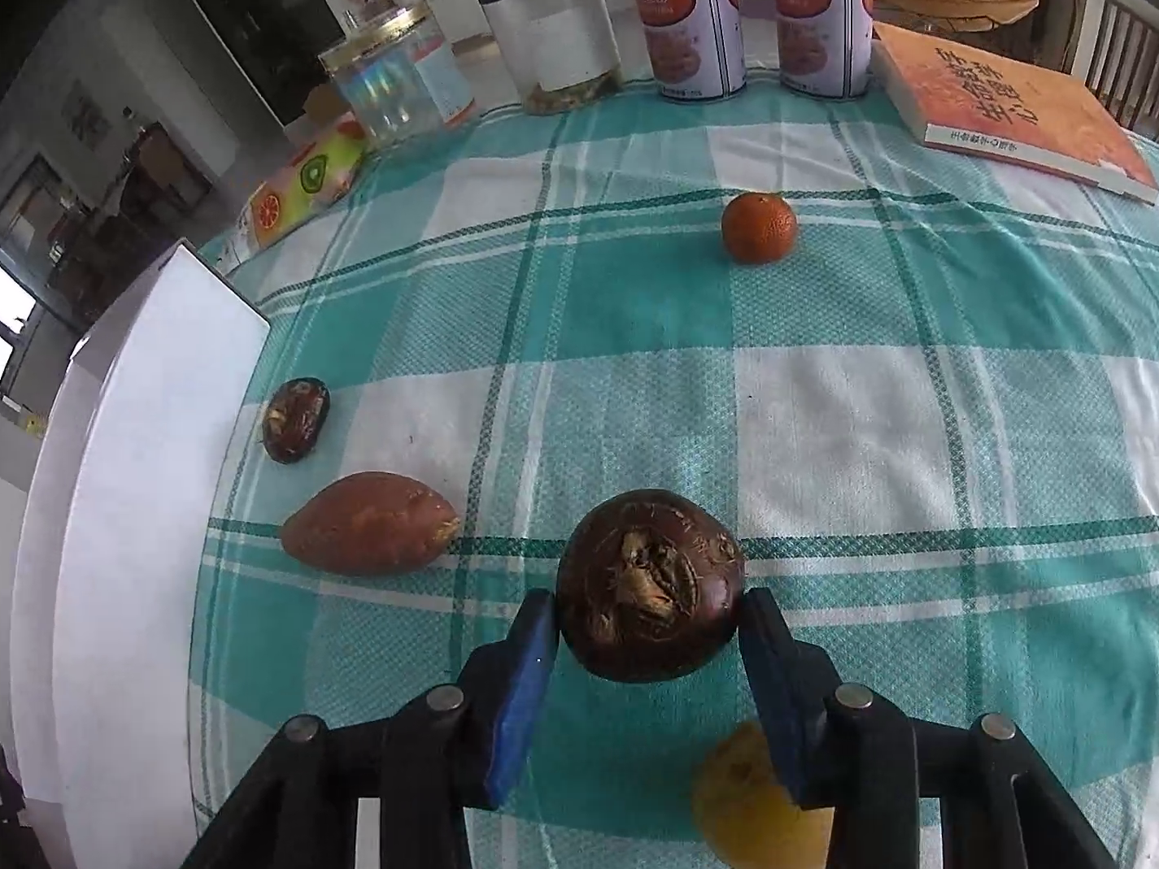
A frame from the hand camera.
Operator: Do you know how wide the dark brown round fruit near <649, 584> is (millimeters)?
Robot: Around 45 millimeters.
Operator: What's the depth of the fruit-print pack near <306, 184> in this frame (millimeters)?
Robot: Around 287 millimeters.
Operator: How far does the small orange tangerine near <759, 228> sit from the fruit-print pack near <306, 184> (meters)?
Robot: Around 0.368 meters.
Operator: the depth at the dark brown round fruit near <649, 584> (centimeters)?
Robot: Around 10.8 centimeters.
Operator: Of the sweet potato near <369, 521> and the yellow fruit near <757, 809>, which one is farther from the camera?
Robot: The sweet potato.
